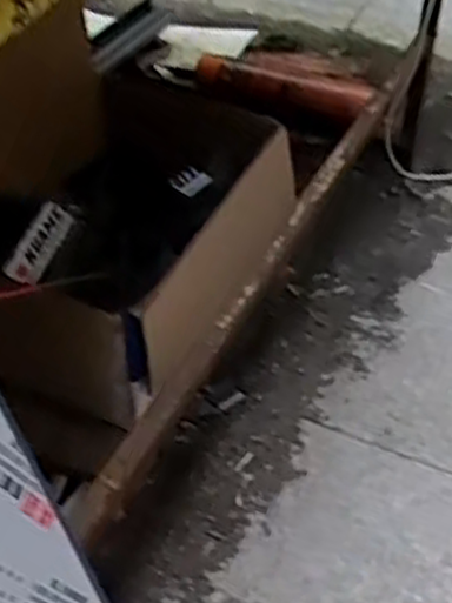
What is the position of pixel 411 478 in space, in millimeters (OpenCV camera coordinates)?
(213, 206, 1067)

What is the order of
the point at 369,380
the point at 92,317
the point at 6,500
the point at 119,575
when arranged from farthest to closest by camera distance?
the point at 369,380, the point at 119,575, the point at 92,317, the point at 6,500

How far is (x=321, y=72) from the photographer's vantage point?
1779 mm

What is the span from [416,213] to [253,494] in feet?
1.92

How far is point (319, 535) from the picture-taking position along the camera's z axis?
1012 millimetres

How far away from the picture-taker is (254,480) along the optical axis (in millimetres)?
1064

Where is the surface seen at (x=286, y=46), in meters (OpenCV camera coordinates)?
(0.119, -0.509, 1.876)

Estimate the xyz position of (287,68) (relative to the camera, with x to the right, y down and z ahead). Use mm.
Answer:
(114, -436, 1762)

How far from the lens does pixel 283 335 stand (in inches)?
49.10

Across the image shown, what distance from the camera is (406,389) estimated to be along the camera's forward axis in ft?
3.83

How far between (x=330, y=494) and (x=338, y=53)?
1.05 metres

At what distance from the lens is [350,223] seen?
139.7cm

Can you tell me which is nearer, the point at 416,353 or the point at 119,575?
the point at 119,575

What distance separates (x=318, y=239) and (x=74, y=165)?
36.5 centimetres

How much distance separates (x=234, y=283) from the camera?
988 mm

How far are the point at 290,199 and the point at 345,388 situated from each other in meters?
0.25

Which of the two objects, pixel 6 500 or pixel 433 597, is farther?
pixel 433 597

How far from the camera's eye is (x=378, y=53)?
1798 mm

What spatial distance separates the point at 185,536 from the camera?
3.312ft

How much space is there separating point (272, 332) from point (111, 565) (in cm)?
41.3

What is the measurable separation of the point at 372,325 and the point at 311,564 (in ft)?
1.29

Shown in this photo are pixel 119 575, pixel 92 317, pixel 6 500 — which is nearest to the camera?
pixel 6 500

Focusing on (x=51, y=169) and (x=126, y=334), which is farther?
(x=51, y=169)
